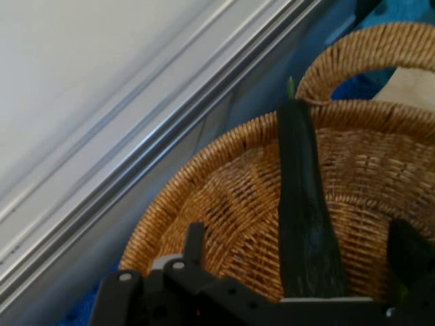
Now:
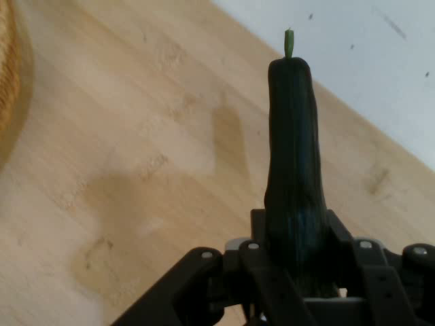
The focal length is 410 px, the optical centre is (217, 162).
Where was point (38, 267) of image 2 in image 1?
out of view
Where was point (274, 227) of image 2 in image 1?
moved
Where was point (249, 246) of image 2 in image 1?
on the gripper
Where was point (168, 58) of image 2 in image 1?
out of view
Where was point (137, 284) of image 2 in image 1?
out of view
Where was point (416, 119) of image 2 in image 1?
out of view
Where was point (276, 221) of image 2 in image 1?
moved
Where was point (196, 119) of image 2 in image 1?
out of view
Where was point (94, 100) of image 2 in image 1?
out of view
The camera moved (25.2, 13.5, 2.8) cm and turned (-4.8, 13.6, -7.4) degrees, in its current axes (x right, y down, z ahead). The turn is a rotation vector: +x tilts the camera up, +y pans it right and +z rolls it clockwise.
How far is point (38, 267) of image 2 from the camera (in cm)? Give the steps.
Match in image 1: out of view, so can't triangulate
Estimated depth: about 26.6 cm
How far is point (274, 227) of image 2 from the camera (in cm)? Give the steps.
Match in image 1: it moved, so can't triangulate
Estimated depth: about 15.3 cm
